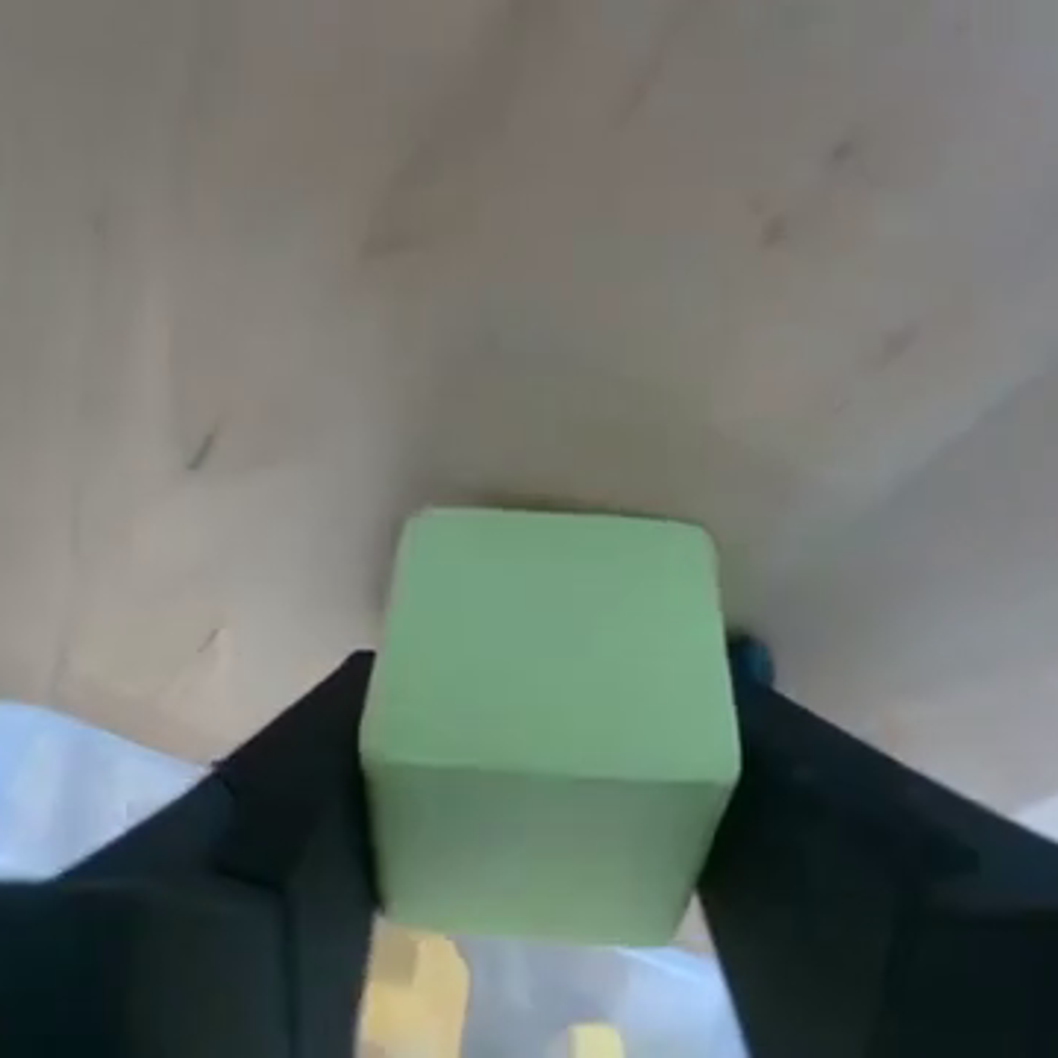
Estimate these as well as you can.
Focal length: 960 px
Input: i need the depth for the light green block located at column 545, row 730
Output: ~3.1 in
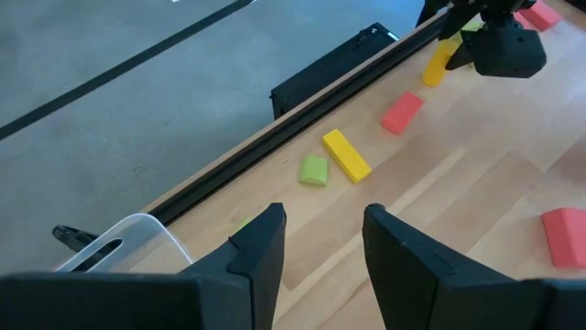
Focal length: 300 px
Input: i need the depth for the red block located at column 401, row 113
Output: ~15.7 in
